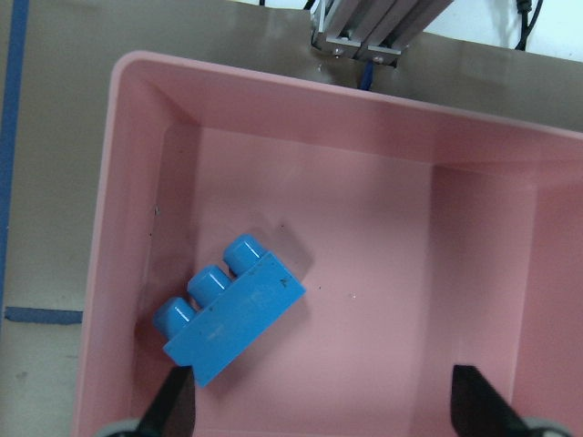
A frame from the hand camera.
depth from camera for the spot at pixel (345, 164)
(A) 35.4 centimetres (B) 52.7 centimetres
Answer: A
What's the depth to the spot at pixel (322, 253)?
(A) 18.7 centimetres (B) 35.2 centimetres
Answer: B
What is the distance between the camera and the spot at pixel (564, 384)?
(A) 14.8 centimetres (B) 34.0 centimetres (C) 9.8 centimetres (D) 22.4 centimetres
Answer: B
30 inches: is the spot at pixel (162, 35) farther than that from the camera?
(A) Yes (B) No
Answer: B
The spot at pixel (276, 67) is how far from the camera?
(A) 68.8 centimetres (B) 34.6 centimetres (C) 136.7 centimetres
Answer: B
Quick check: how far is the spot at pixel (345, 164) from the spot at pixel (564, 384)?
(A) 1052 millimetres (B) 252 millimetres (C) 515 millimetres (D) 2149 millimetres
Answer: B
